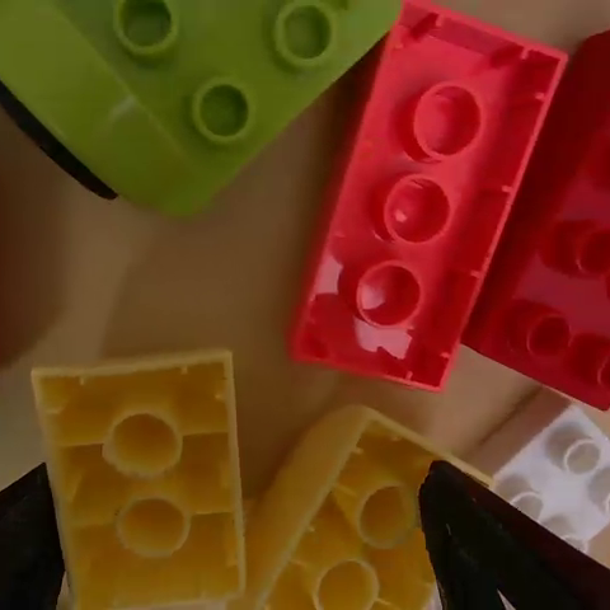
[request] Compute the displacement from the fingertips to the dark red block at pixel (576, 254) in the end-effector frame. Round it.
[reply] 6 cm right, 4 cm up, 1 cm forward
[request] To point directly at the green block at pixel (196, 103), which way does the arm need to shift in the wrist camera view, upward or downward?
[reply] up
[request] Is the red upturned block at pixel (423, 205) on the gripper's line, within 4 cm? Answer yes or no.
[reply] no
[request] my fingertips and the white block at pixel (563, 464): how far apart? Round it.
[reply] about 7 cm
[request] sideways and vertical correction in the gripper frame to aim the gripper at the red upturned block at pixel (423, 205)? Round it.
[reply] 3 cm right, 5 cm up
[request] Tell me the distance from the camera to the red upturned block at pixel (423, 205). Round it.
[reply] about 10 cm
